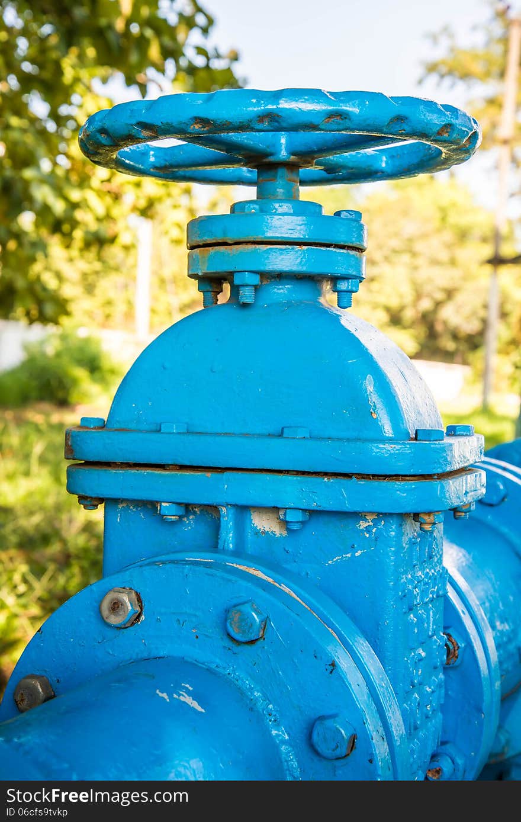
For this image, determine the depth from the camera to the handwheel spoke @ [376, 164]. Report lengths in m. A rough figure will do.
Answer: 1.4 m
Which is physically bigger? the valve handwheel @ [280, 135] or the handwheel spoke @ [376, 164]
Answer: the valve handwheel
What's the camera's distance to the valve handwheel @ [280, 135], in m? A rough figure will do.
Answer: 1.3 m
